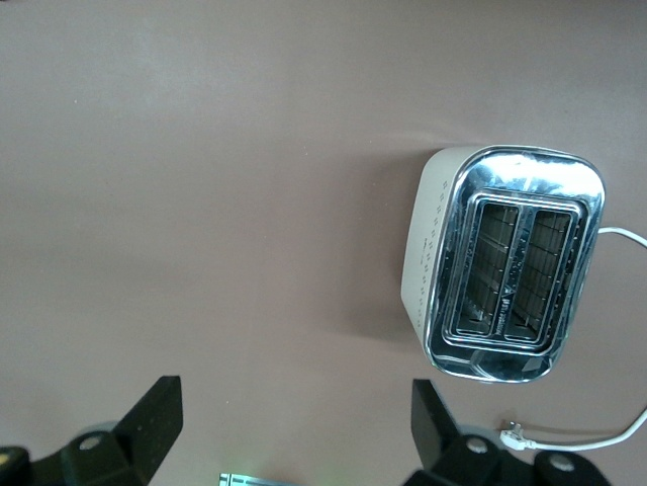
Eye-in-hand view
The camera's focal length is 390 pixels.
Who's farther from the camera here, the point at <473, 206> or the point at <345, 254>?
the point at <345, 254>
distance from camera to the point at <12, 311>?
24.4 in
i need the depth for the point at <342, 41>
20.4 in
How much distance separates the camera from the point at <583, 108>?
20.9 in
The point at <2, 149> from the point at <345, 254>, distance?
20.5 in
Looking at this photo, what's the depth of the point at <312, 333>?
24.3 in
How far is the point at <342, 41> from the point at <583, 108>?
13.5 in
